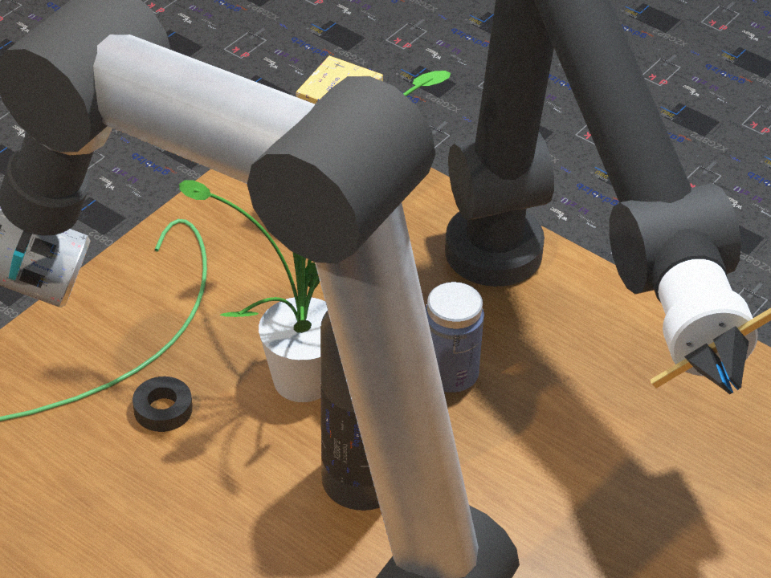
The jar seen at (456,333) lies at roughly 1.94 m from the camera.
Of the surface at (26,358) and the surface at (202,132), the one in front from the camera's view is the surface at (202,132).
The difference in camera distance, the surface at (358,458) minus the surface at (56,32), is 0.35 m.
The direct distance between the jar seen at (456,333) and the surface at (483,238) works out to 0.21 m.
